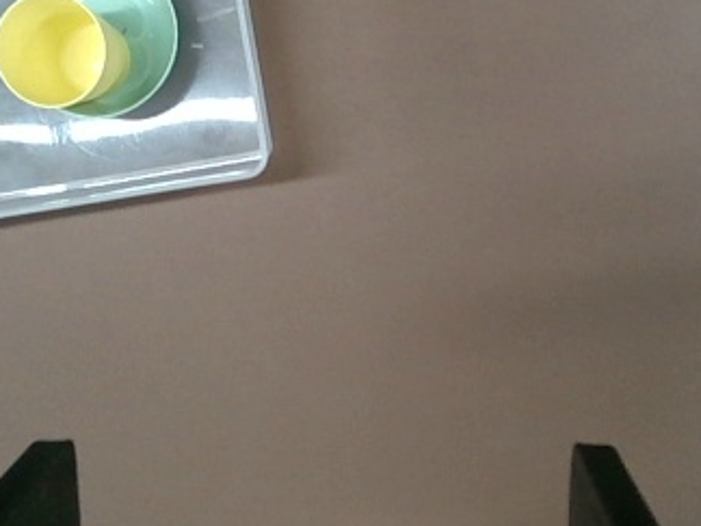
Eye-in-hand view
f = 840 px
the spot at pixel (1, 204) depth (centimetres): 66
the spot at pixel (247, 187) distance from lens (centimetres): 65
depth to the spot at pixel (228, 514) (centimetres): 68
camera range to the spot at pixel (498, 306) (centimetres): 65
